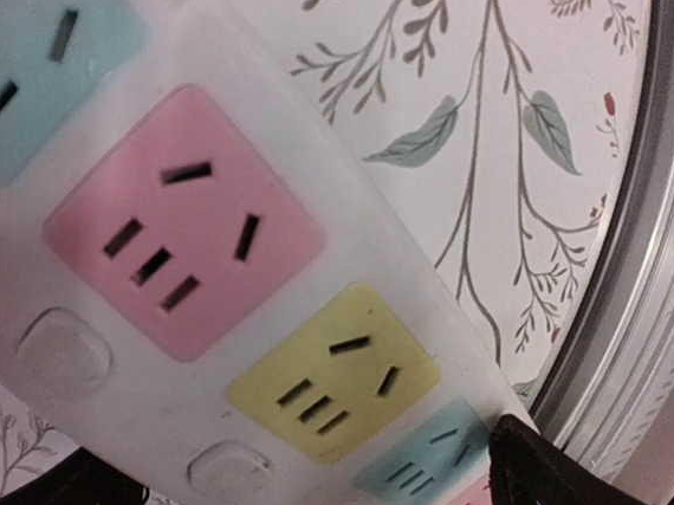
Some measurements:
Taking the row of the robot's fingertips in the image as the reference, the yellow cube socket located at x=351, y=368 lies above it.
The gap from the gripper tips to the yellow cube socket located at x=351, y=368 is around 0.034 meters.
